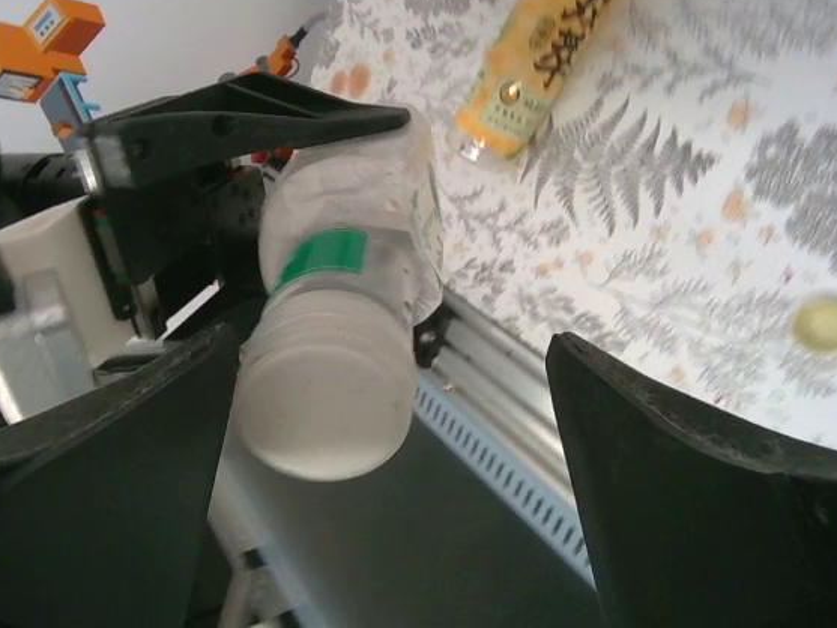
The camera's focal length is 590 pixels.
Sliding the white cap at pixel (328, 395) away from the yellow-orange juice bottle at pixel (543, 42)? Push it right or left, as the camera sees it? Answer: Left.
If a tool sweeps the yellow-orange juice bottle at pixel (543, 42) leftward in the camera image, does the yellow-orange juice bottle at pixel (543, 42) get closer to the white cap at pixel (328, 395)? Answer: Yes.
